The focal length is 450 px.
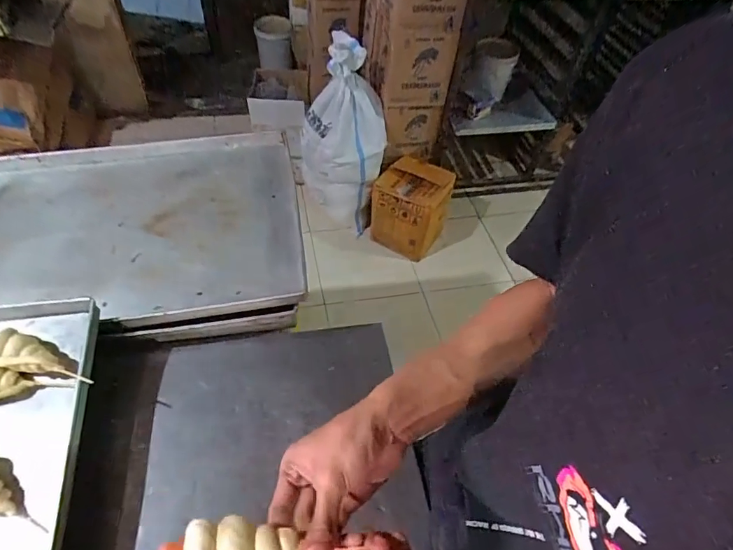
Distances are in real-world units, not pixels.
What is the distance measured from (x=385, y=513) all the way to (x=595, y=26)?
1.93m

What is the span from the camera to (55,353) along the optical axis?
0.55 metres

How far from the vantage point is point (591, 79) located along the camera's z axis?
2035 millimetres

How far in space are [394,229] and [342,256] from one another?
0.912ft

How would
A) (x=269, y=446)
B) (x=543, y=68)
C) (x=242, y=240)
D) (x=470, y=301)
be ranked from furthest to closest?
(x=543, y=68) → (x=470, y=301) → (x=242, y=240) → (x=269, y=446)

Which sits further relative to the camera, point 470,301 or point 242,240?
point 470,301

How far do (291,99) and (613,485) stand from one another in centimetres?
208.1

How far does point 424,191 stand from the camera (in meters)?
1.84

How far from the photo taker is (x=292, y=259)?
2.340 ft

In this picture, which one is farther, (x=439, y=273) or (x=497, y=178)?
(x=497, y=178)

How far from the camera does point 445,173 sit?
1.95 metres

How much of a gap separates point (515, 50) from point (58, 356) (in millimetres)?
2173

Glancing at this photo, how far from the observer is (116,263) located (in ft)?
2.27

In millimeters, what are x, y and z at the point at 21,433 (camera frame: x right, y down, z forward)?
(-394, 181, 506)

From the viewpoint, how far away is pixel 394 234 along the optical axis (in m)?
2.01

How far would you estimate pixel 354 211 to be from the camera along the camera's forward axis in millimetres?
1965

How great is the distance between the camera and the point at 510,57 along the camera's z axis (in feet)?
6.87

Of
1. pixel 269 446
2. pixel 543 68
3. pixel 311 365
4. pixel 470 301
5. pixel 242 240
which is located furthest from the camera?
pixel 543 68

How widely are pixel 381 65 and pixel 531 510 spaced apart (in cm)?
195.7

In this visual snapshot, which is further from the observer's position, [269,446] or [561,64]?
[561,64]

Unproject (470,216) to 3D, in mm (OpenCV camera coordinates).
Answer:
(513, -290, 2226)

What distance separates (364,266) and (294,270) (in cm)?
131.0

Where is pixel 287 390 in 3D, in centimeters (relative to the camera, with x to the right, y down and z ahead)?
(-10.8, 15.9, 61.5)
